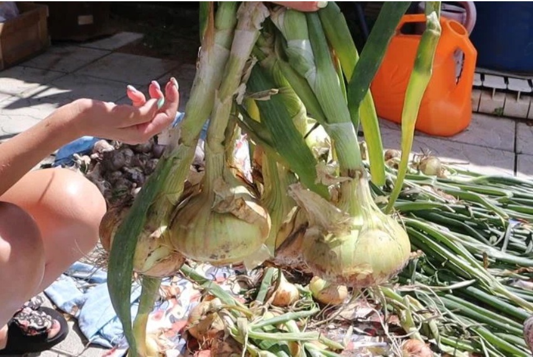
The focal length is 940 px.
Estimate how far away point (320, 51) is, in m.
1.107
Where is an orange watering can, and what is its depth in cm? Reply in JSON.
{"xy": [440, 85], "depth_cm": 255.3}
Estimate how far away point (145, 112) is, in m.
1.236
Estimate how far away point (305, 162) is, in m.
1.131
